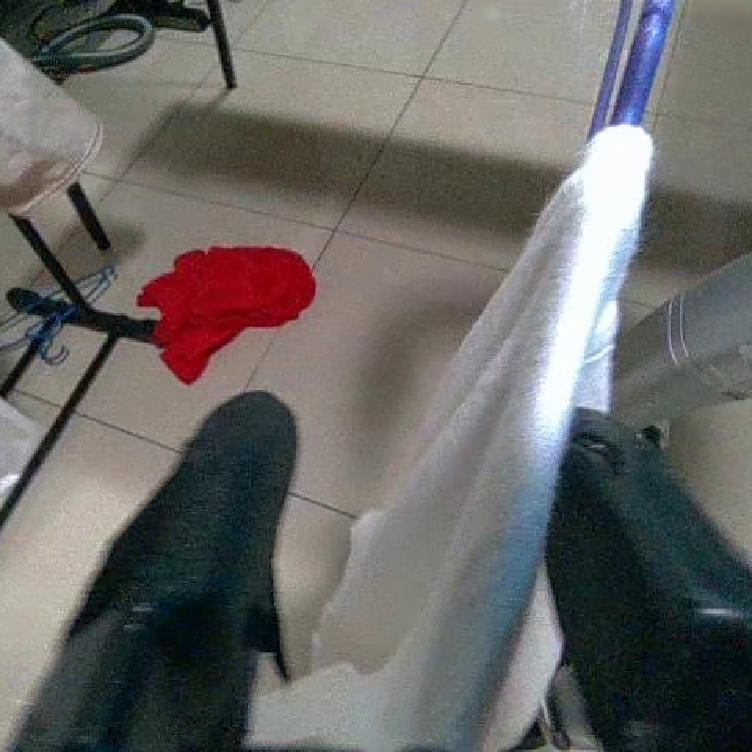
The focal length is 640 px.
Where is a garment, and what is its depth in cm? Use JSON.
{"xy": [218, 290], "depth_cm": 117.5}
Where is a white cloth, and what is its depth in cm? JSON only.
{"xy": [488, 469], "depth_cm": 7.7}
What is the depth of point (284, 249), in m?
1.252
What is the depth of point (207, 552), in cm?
6.4
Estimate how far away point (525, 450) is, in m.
0.074
